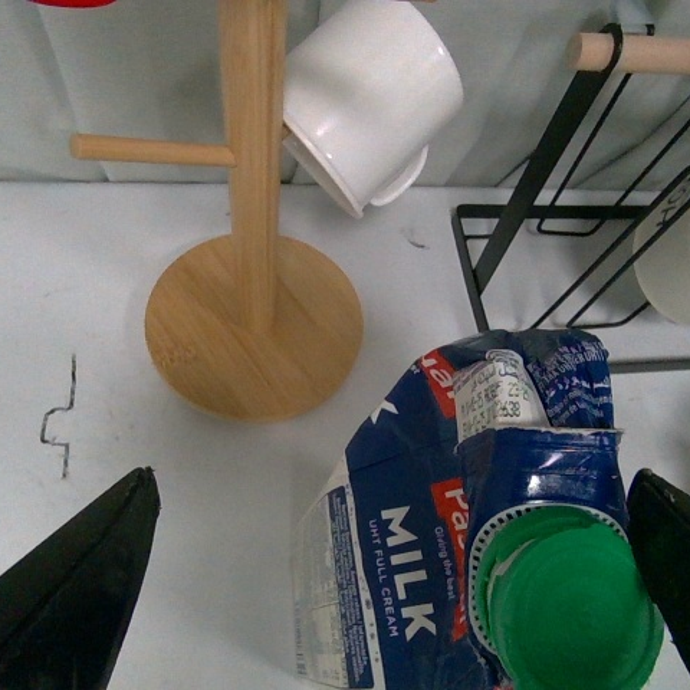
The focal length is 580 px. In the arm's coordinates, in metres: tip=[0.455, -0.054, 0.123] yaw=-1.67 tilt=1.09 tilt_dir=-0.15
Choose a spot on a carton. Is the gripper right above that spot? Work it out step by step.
Carton: at (401, 577)
Going straight down, the gripper lands at: (301, 613)
Error right in the picture ≈ 0.024 m
Error up in the picture ≈ 0.000 m
Picture right, in the arm's axes = (cos(yaw), sin(yaw)) = (cos(-1.67), sin(-1.67)) = (-0.099, -0.995)
Picture up, in the arm's axes = (-sin(yaw), cos(yaw)) = (0.995, -0.099)
Move = error right * picture right + error up * picture up = 0.024 * (-0.099, -0.995) + 0.000 * (0.995, -0.099) = (-0.002, -0.024) m
Target = tip + move = (0.455, -0.054) + (-0.002, -0.024) = (0.453, -0.078) m
Length of the move = sqrt((-0.002)^2 + (-0.024)^2) = 0.024 m
Lined up (within 0.02 m)? 0.024 >= 0.02, so no
